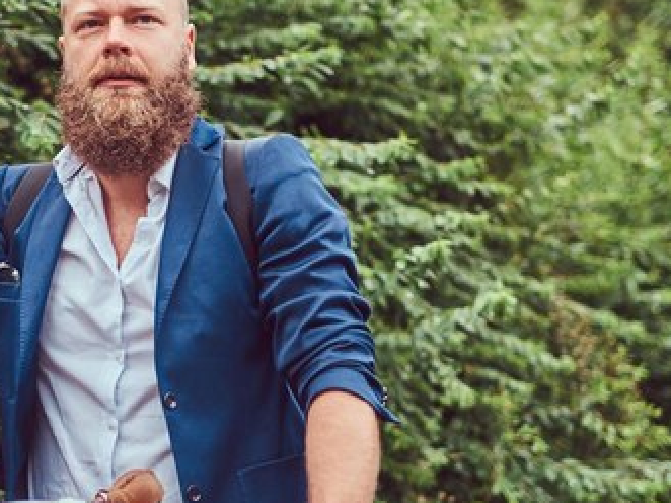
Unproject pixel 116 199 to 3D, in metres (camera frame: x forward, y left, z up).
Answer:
(3.30, 0.42, 0.10)

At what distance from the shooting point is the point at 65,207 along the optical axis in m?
3.25

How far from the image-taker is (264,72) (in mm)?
5384

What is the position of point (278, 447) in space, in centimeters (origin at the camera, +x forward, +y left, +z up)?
(320, 11, -37)

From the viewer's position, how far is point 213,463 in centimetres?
307

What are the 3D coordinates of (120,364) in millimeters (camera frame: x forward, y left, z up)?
(3118, 394, -206)

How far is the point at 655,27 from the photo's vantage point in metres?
10.1

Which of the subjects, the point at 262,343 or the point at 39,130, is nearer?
the point at 262,343

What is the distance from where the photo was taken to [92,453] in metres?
3.11

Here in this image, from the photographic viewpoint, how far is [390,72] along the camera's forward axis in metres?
5.95

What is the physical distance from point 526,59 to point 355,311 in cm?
335

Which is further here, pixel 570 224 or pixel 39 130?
pixel 570 224

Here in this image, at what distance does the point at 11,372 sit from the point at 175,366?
33 cm

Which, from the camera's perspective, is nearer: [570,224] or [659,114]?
[570,224]

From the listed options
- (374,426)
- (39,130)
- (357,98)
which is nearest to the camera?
(374,426)

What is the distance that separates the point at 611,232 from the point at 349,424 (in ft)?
12.7

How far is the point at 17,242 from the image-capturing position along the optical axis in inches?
129

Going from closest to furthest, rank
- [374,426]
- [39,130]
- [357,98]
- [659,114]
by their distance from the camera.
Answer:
[374,426] < [39,130] < [357,98] < [659,114]

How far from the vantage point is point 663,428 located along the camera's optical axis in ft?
20.5

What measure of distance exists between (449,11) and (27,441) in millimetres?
3567

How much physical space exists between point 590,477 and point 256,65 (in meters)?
1.82

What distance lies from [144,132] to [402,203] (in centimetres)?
258

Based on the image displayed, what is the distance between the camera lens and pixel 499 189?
6020 mm
